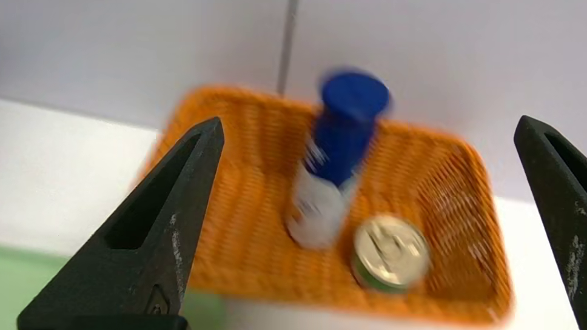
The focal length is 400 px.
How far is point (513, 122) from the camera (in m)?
0.41
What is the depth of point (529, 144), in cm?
11.7
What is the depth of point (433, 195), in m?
0.42
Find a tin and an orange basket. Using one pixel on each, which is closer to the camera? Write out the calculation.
Tin: at (391, 258), depth ≈ 34.7 cm
Orange basket: at (423, 182), depth ≈ 43.2 cm
Depths: 34.7 < 43.2
Answer: tin
